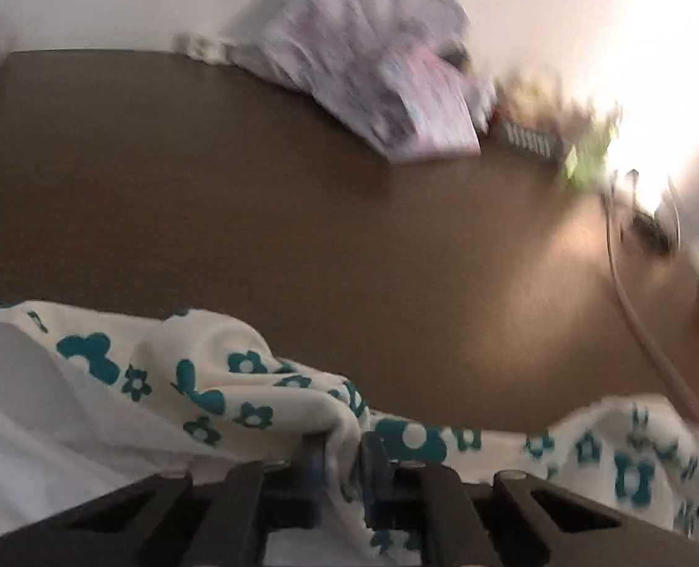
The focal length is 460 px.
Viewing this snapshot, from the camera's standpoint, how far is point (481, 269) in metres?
0.31

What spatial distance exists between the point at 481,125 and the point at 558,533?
559mm

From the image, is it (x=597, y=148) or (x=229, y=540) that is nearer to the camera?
(x=229, y=540)

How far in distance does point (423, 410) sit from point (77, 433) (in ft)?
0.47

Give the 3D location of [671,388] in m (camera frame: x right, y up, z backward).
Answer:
(0.244, -0.072, -0.278)

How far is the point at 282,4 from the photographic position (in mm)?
523

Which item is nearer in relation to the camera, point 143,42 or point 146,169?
point 146,169

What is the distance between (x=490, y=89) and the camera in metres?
0.55

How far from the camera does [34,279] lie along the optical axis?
0.19m

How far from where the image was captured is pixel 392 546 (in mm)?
129

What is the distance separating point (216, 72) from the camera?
482 mm

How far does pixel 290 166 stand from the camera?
34.0 centimetres

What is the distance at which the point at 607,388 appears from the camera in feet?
0.83

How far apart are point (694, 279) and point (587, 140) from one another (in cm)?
23.5

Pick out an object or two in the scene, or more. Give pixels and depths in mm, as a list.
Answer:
- floral garment (218,382): 136 mm

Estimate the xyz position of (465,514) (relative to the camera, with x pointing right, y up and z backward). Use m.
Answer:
(0.022, -0.042, -0.075)

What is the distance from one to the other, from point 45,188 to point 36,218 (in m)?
0.04

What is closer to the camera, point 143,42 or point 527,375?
point 527,375
